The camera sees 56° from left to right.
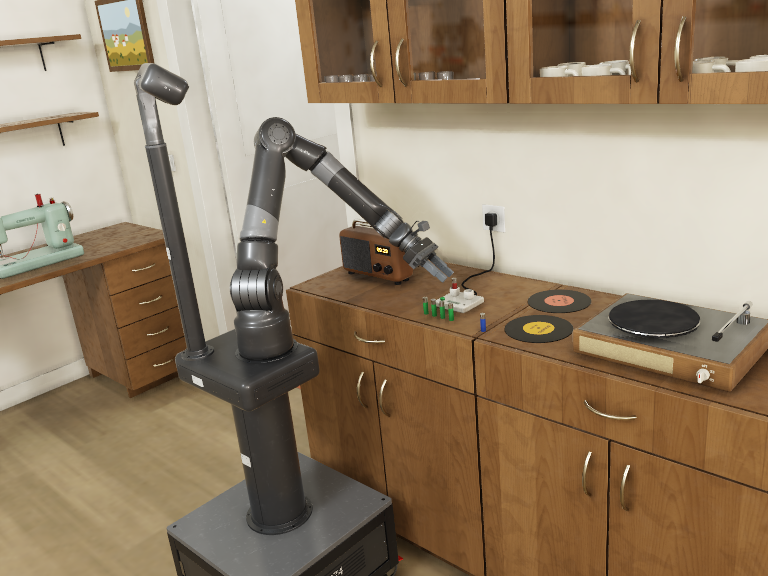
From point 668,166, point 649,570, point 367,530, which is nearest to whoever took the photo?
point 649,570

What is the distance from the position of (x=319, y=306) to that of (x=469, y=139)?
0.696 m

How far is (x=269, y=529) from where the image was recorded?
2.057 metres

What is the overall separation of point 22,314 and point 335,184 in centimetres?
233.8

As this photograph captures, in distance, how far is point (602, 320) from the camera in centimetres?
171.7

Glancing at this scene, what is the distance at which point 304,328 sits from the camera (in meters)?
2.315

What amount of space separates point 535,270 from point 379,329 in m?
0.530

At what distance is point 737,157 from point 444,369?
89.0 centimetres

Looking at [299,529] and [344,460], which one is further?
[344,460]

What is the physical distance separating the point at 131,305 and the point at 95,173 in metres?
0.804

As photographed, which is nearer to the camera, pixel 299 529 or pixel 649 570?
pixel 649 570

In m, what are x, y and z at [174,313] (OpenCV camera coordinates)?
(-1.057, 0.129, 3.613)

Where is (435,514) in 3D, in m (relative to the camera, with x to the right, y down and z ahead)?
(0.155, 0.682, 2.156)

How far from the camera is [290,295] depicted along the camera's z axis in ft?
7.580

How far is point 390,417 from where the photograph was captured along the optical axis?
2.156 metres

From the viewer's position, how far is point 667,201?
1.854 m

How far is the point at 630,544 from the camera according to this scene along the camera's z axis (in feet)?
5.532

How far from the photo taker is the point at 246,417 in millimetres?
1938

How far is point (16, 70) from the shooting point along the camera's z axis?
3377 mm

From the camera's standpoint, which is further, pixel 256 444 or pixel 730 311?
pixel 256 444

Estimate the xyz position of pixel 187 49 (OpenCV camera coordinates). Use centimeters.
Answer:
(-86.9, -105.5, 316.6)

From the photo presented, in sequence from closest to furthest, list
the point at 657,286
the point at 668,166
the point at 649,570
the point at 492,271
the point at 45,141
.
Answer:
the point at 649,570 < the point at 668,166 < the point at 657,286 < the point at 492,271 < the point at 45,141

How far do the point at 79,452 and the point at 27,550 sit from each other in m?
0.633
